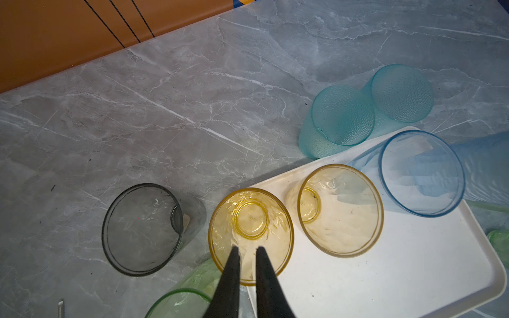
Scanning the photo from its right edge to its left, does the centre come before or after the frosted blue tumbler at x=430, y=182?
after
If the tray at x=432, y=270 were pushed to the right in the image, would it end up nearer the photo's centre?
no
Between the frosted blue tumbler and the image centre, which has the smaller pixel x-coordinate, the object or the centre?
the centre
